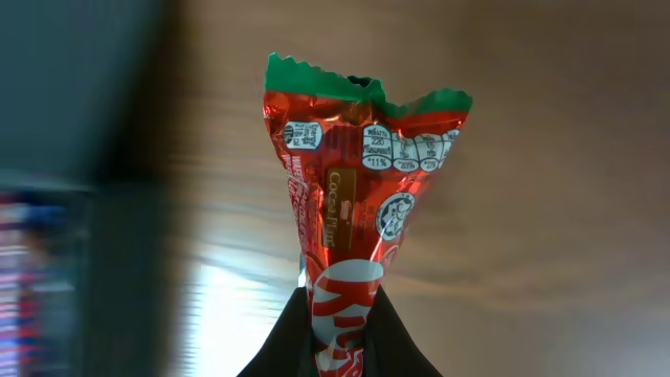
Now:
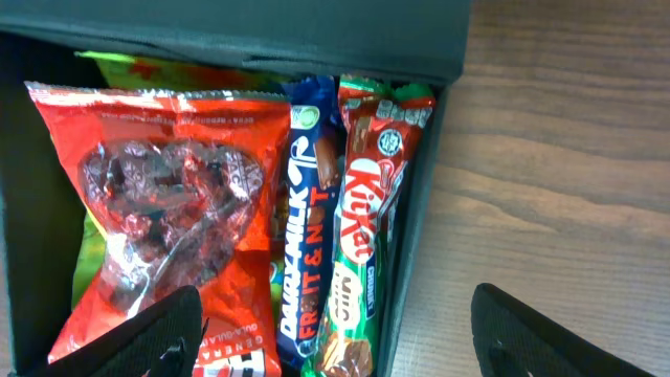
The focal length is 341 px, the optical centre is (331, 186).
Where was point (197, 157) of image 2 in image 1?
out of view
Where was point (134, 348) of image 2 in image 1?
on the gripper
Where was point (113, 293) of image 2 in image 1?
out of view
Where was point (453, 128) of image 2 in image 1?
[185, 206]
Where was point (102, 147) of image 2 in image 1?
out of view
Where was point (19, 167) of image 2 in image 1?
out of view
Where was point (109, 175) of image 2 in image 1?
out of view
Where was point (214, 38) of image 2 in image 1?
out of view
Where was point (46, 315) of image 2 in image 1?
out of view
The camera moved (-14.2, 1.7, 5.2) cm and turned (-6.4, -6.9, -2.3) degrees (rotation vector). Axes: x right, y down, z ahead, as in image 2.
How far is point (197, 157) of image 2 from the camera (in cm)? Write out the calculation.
In image 1: out of view, so can't triangulate
Depth ≈ 14.8 cm
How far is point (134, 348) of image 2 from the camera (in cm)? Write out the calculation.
In image 1: it moves with the camera, so can't triangulate
Depth ≈ 6.6 cm
